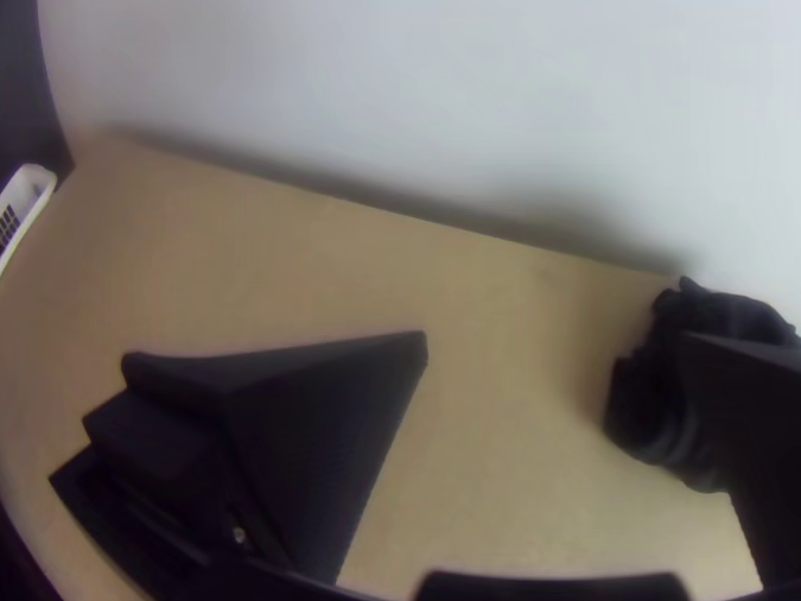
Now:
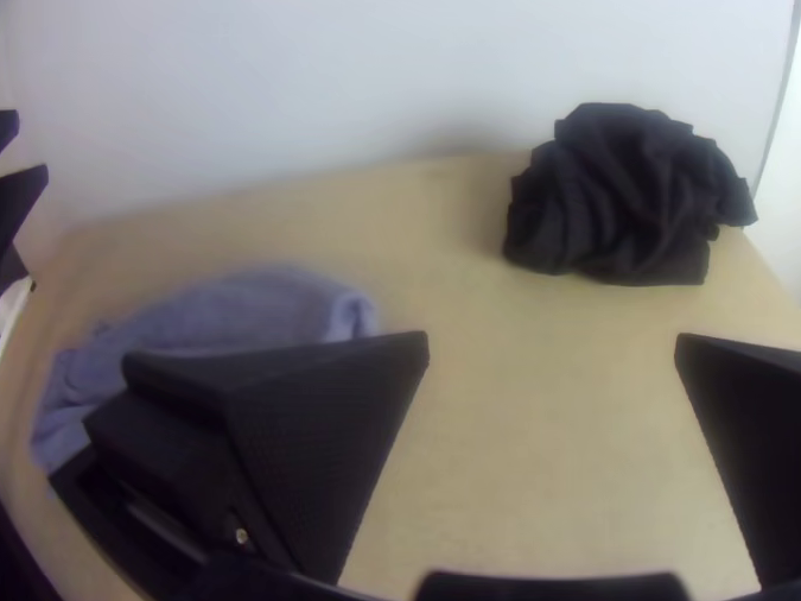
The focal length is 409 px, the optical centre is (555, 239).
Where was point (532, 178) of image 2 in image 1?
[657, 363]
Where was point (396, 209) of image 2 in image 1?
[501, 316]
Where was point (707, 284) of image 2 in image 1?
hidden
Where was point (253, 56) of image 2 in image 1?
[367, 34]
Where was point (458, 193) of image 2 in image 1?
[568, 315]
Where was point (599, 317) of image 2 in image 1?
[666, 513]
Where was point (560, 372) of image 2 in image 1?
[622, 558]
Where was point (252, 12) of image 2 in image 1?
out of view
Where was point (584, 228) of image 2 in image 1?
[688, 444]
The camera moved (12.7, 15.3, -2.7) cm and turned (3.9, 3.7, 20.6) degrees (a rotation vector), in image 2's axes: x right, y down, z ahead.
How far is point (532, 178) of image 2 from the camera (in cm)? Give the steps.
Same point in image 1: (657, 363)
Lens distortion: small
With the camera's turn undone = (657, 363) rotated by (-3.9, -3.7, -20.6) degrees = (674, 351)
Shift in y = 351 - 178 = 173 px
Pixels from centre = 351 - 239 = 112 px
Depth = (focal length × move down - pixels from centre × move ahead) / shift = (409 × 15.3 - 112 × (-2.7)) / 173 = (6257.7 - (-302.4)) / 173 = 6560.1 / 173 = 37.9 cm
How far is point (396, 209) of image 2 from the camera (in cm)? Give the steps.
Same point in image 1: (501, 316)
Lens distortion: too large to triangulate
Depth by eye ≈ 41.5 cm
